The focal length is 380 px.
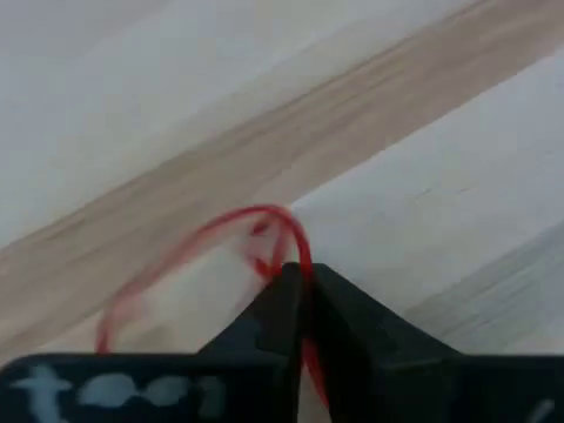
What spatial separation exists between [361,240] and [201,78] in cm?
7.4

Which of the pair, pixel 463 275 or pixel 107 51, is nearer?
pixel 463 275

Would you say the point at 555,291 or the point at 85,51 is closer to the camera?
the point at 555,291

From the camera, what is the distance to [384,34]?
12.3 cm

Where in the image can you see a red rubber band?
[250,236]

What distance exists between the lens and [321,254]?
111mm

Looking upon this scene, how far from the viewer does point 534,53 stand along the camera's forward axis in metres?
0.118

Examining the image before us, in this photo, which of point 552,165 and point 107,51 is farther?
point 107,51

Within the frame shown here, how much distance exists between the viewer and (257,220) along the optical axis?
11.5 cm

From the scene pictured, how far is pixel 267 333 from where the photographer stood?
6.6 centimetres

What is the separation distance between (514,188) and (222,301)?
0.296 ft

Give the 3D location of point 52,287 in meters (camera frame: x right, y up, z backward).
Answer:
(-0.072, -0.024, -0.116)

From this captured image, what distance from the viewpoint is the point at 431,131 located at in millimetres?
115

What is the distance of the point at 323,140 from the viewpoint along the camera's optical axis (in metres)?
0.118

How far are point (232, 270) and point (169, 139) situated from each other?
0.155ft

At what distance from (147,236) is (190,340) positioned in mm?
34

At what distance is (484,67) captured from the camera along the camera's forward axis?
0.388ft

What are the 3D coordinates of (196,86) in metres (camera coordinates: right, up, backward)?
(-0.028, 0.041, -0.126)
